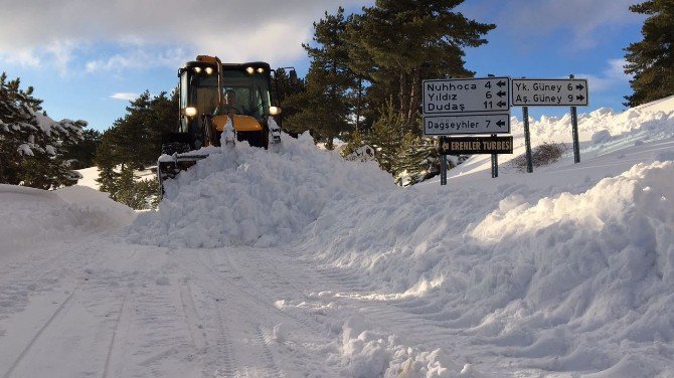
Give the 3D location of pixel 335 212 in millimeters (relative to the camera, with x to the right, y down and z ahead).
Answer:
(-28, 434, 9602)

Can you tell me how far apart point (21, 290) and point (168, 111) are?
44675 mm

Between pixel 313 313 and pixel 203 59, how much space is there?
9.61 m

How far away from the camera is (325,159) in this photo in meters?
12.1

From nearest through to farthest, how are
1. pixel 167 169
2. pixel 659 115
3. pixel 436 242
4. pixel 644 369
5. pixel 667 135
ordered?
pixel 644 369, pixel 436 242, pixel 167 169, pixel 667 135, pixel 659 115

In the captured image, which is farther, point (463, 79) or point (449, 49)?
point (449, 49)

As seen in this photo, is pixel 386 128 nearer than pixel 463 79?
No

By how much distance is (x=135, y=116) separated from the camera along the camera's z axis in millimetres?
49656

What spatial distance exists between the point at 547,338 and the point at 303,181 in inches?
309

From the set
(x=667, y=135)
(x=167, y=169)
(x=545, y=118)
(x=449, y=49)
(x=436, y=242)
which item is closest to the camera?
(x=436, y=242)

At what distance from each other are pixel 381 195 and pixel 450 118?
313 cm

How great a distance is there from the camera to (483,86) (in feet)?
37.0

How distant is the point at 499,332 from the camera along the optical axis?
12.8ft

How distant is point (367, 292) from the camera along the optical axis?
5547mm

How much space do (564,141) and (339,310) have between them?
73.5ft

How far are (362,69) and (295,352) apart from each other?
30690 millimetres

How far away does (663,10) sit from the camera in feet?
102

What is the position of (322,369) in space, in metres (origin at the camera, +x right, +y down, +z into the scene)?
(-0.09, 1.16, 3.36)

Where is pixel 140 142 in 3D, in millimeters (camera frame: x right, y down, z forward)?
(-18946, -4506, 50406)

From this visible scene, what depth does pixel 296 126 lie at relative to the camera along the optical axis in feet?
128

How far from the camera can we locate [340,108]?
38.7 m

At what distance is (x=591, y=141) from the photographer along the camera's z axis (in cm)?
2102

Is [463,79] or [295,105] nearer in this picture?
[463,79]
